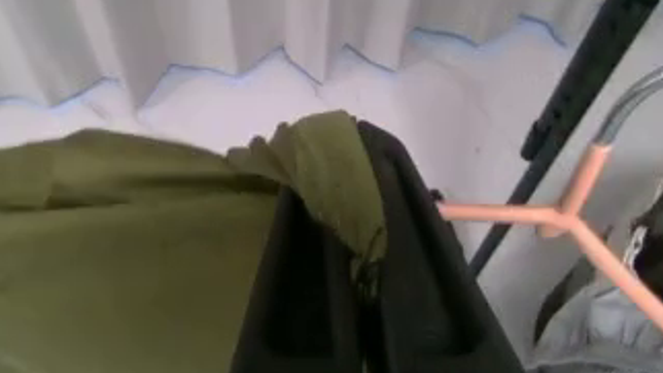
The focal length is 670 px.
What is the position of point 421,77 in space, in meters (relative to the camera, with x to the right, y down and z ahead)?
(0.207, -0.254, 1.551)

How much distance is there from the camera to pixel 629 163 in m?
1.47

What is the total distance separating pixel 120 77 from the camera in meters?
1.37

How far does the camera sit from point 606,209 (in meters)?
1.40

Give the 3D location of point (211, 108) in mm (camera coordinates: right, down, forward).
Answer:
(-268, -175, 1462)

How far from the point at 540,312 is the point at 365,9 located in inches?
27.82

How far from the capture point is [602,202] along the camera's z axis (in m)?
1.39

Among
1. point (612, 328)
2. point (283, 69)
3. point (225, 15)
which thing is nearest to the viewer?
point (612, 328)

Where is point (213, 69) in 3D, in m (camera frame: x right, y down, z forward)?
(-0.269, -0.268, 1.493)

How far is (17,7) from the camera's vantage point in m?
1.19

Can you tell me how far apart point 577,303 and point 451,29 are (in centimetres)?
92.5

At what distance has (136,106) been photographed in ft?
4.67

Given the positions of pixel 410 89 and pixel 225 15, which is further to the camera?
pixel 410 89

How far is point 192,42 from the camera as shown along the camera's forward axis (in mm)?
1419

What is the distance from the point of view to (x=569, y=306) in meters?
0.84

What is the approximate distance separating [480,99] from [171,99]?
69.7 centimetres

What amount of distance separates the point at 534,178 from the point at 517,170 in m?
0.55

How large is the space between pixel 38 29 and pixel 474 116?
0.94 metres

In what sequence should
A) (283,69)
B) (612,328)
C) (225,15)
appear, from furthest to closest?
(283,69), (225,15), (612,328)

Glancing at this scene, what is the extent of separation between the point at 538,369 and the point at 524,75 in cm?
90.1

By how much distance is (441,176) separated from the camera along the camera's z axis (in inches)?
55.55

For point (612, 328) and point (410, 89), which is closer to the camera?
point (612, 328)
